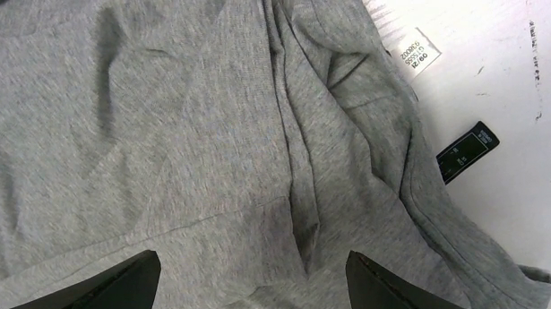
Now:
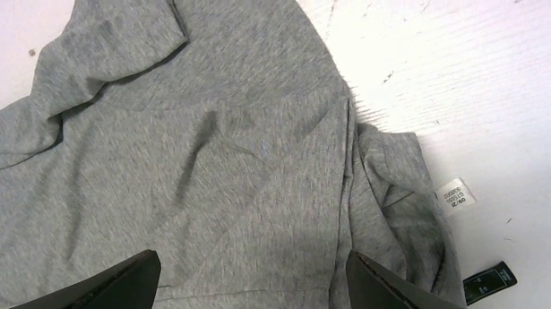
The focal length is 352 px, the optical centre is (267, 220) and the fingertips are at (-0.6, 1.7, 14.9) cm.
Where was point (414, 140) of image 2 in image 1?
out of view
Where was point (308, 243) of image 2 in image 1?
[254, 147]
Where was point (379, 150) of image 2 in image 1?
[306, 5]
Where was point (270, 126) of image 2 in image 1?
[176, 11]
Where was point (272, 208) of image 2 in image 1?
[205, 115]
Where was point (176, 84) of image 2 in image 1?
out of view
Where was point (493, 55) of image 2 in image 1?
out of view
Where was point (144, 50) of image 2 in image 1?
out of view
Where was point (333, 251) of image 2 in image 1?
[283, 151]
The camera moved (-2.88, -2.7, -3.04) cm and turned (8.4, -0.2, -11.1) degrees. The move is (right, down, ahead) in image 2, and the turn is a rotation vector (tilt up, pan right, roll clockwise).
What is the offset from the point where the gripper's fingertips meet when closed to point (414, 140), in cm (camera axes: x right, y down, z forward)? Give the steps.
Same point in image 1: out of view, so can't triangulate
Estimated depth ≈ 19.6 cm
Right of the camera = (x − centre x) × depth / focal length = (414 − 267) × 19.6 / 352 = 8.2 cm
Down from the camera = (y − centre y) × depth / focal length = (140 − 220) × 19.6 / 352 = -4.5 cm
From the fingertips = (right, down, depth) − fingertips = (8.2, -4.5, 19.6) − (-0.6, 1.7, 14.9) = (8.8, -6.2, 4.7) cm
Between the fingers? no
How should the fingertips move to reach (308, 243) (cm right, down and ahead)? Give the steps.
Same point in image 1: (254, 147)
Lens distortion: small
With the camera's turn undone = (254, 147) rotated by (-8.4, 0.2, 11.1) degrees = (265, 198)
Disparity in y = 198 − 243 = -45 px
Pixels from centre = 198 − 220 = -22 px
Depth = (focal length × move down − pixels from centre × move ahead) / disparity = (352 × (-2.7) − (-22) × (-3.04)) / (-45) = (-950.4 − 66.88) / (-45) = -1017.28 / (-45) = 22.6 cm
Right of the camera = (x − centre x) × depth / focal length = (308 − 267) × 22.6 / 352 = 2.6 cm
Down from the camera = (y − centre y) × depth / focal length = (243 − 220) × 22.6 / 352 = 1.5 cm
From the fingertips = (right, down, depth) − fingertips = (2.6, 1.5, 22.6) − (-0.6, 1.7, 14.9) = (3.2, -0.2, 7.7) cm
Between the fingers? no
